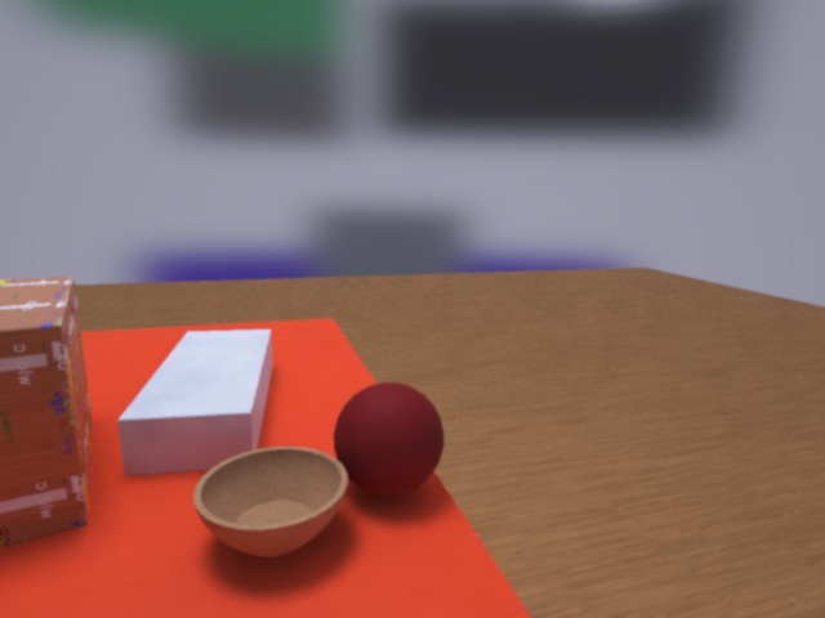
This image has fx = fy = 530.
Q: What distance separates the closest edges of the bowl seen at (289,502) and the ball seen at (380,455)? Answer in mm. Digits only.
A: 4
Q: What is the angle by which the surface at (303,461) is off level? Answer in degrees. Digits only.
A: 71
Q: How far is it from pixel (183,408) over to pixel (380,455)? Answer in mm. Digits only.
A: 155
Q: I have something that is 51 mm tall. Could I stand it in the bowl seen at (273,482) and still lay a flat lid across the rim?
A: No.
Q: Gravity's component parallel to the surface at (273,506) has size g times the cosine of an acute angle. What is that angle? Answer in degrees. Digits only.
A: 88
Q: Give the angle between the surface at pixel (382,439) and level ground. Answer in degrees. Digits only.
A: 64
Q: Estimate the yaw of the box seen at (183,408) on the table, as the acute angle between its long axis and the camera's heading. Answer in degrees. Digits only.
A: 11
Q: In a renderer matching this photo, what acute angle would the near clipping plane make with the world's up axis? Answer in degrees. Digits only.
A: 14
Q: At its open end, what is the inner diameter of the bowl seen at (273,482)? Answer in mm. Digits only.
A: 76
